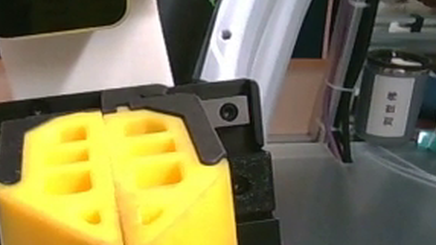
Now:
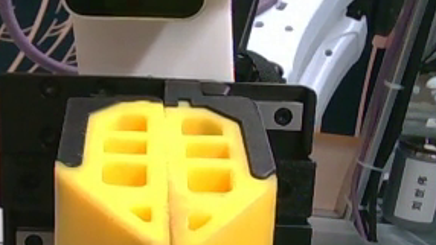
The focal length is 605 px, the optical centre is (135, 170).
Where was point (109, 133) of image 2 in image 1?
moved
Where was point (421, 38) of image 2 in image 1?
out of view
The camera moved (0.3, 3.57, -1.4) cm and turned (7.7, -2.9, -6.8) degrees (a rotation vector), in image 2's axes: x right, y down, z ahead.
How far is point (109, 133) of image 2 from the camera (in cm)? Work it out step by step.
Same point in image 1: it moved, so can't triangulate
Depth by eye: about 14.7 cm
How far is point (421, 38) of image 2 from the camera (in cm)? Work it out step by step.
Same point in image 1: out of view, so can't triangulate
Depth by eye: about 68.6 cm
